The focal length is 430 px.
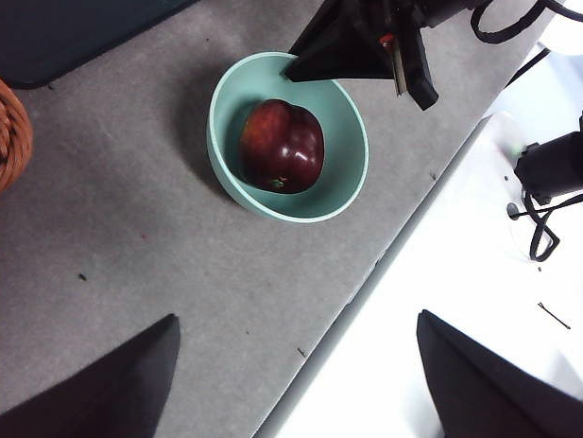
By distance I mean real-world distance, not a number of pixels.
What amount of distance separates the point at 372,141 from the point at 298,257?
0.137 m

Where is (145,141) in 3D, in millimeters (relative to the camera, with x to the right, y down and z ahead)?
(-101, -54, 300)

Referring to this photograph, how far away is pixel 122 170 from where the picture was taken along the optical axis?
0.948 feet

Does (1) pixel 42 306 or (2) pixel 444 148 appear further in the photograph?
(2) pixel 444 148

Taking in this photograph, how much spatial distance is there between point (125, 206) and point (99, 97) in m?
0.075

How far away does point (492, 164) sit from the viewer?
464mm

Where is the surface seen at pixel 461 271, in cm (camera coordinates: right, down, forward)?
(16.4, 5.0, 41.2)

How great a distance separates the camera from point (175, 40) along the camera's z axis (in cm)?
32.5

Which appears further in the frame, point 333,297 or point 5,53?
point 333,297

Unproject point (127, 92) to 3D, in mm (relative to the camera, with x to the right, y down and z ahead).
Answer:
(-113, -88, 301)

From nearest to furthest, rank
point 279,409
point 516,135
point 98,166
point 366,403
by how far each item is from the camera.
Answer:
point 98,166 → point 279,409 → point 366,403 → point 516,135

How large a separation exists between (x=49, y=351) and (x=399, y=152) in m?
0.321

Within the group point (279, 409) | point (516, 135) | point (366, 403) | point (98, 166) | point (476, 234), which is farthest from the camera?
point (516, 135)

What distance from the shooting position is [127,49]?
30.7cm

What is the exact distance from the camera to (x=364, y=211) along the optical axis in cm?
37.6

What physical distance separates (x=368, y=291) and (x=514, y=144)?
0.272 metres

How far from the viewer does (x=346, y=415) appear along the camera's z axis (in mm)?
327

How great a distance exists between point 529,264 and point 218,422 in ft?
1.185

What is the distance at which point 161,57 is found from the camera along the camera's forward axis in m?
0.317

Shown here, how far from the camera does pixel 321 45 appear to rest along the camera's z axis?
11.31 inches

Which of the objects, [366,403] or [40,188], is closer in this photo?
[40,188]

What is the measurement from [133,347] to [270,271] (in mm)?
225

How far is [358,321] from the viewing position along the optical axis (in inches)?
13.76
